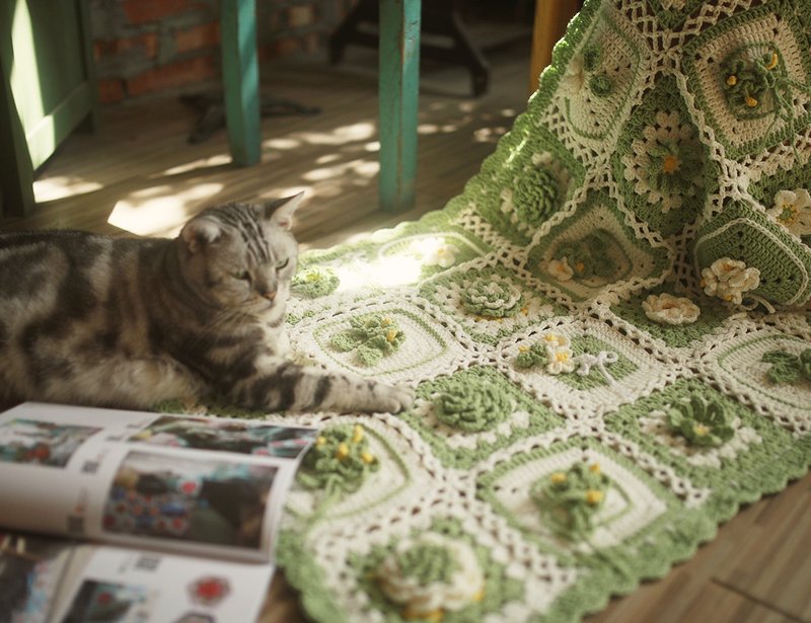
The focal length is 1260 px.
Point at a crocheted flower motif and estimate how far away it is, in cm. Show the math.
Position in the image: (666, 162)
Endpoints: (664, 211), (668, 112)
Size in pixels = √((668 − 664)² + (211 − 112)²) = 99 px
Actual size ≈ 9.7 cm
Depth = focal length × actual size / size in pixels = 1260 × 9.7 / 99 = 123.5 cm
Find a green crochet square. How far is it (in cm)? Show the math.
Position in the image: (608, 529)
Endpoints: (481, 472), (689, 553)
Size in pixels = √((689 − 481)² + (553 − 472)²) = 223 px
Actual size ≈ 17.3 cm
Depth = focal length × actual size / size in pixels = 1260 × 17.3 / 223 = 97.7 cm
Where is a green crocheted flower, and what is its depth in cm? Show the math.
Position in the image: (339, 460)
Endpoints: (302, 484), (368, 441)
Size in pixels = √((368 − 302)² + (484 − 441)²) = 79 px
Actual size ≈ 6.3 cm
Depth = focal length × actual size / size in pixels = 1260 × 6.3 / 79 = 100.5 cm
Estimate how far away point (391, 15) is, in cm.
140.3
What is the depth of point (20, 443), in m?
0.982
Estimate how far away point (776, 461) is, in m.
1.034
